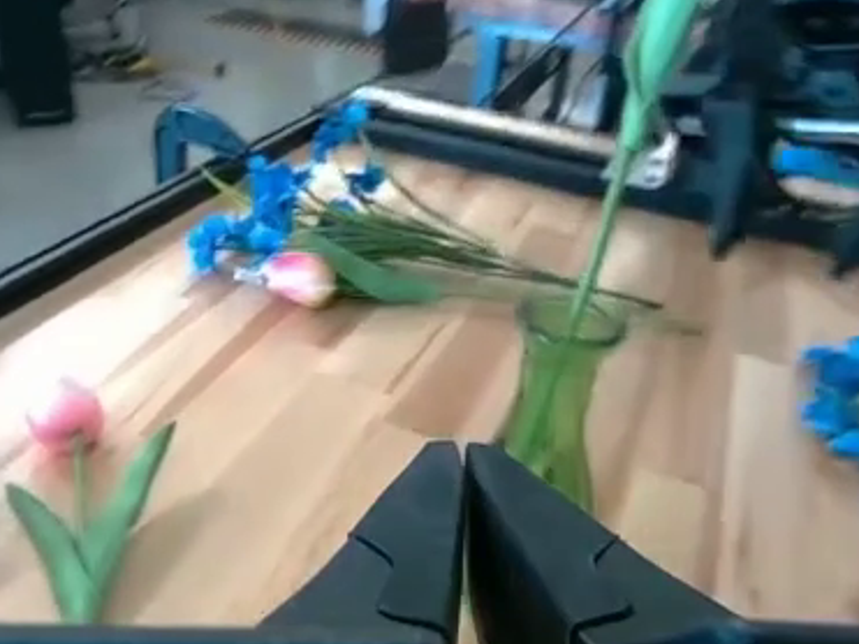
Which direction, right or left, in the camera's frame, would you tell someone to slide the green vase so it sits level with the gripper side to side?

left

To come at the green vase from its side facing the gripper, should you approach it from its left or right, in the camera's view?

left

